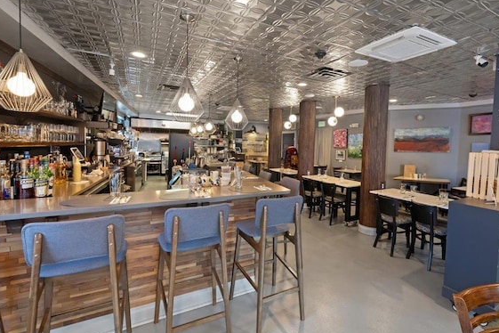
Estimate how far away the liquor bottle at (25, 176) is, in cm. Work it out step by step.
Edge pixels: (26, 159), (26, 198)
True size ≈ 34.8 cm
Size in pixels = 198 - 159 = 39 px
Focal length ≈ 260 px
Depth = focal length * true size / size in pixels = 260 * 34.8 / 39 = 232.0 cm
